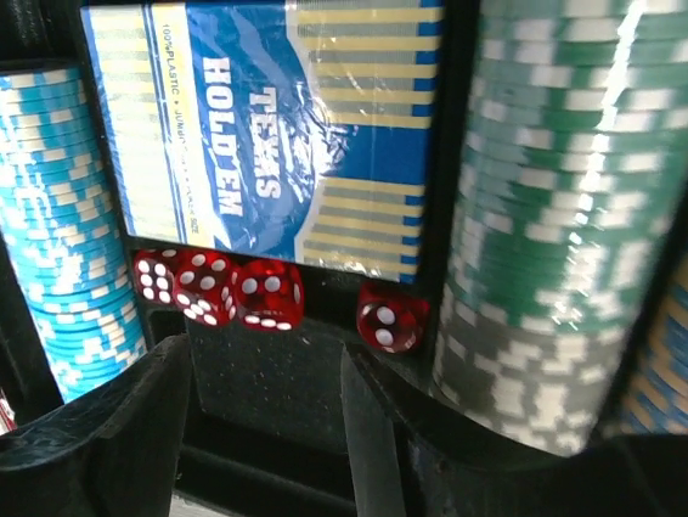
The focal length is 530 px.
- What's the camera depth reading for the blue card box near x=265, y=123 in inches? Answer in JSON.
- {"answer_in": 5.0}
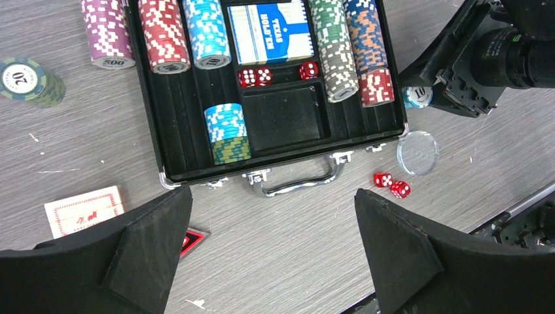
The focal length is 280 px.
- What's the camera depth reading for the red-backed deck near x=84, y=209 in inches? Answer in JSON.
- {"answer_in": 10.9}
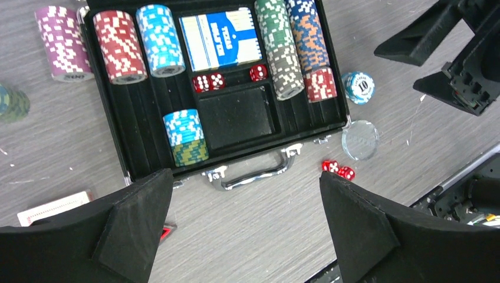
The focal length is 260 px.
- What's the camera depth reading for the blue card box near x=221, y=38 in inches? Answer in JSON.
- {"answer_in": 12.3}
